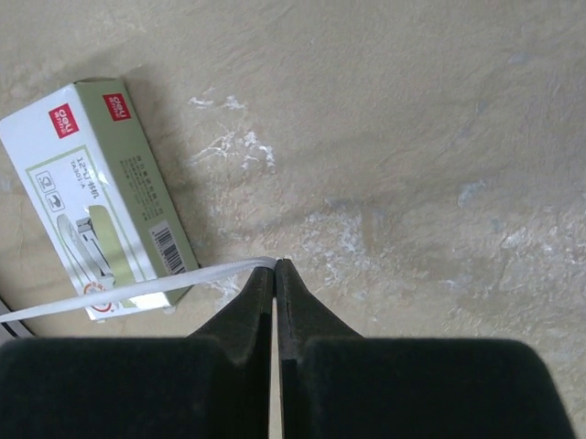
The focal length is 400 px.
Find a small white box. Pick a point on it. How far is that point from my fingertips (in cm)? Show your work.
Where the fingertips would meet: pixel (275, 266), depth ≈ 15.0 cm
Small white box: pixel (99, 192), depth ≈ 18.1 cm
Forward = object depth − fingertip depth = 18.1 − 15.0 = 3.1 cm
Right of the fingertips ≈ -8.1 cm
Down from the fingertips ≈ -3.1 cm
Straight-line distance = √(forward² + right² + down²) = √(3.1² + (-8.1)² + (-3.1)²) = 9.2 cm
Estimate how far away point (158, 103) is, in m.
0.195
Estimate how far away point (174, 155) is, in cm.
20.2
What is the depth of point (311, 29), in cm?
16.1
